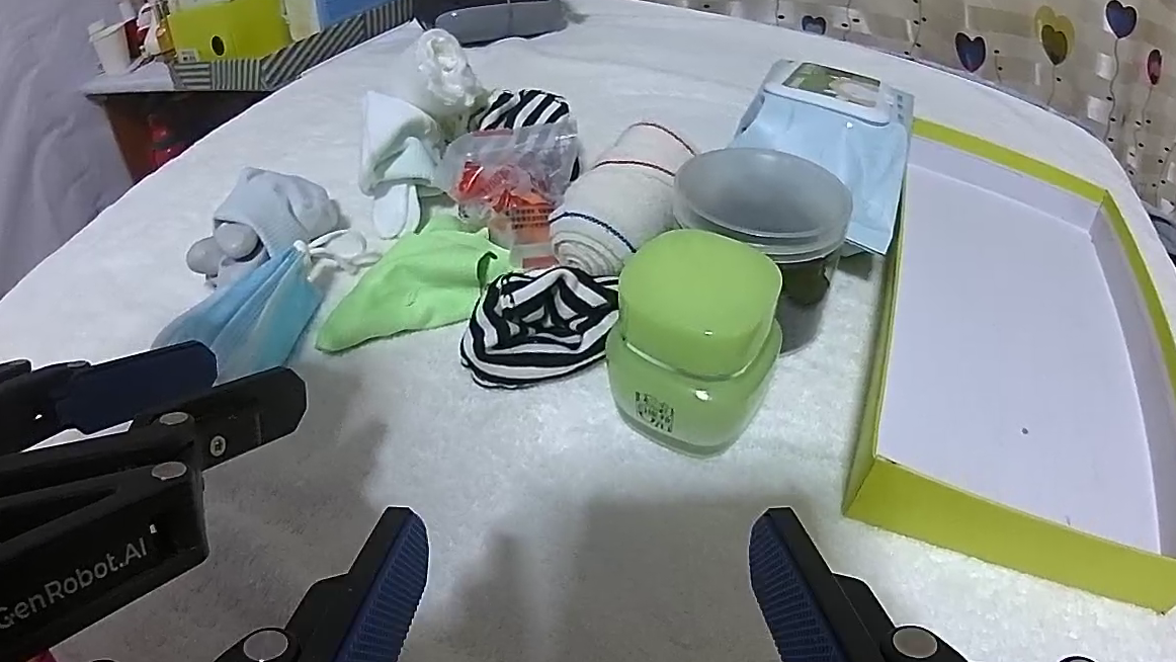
Operator: Which of these two is further from the camera: the lime-green box at [1028, 430], the green jar? Tell me briefly.
Robot: The lime-green box.
Operator: If you stretched a string from the lime-green box at [1028, 430] straight to the green jar at [696, 343], how long would it be? Tell me briefly.
Robot: I'd say 15.5 centimetres.
Operator: Verify: width of the green jar > 2.1 centimetres? Reply YES or NO.
Robot: YES
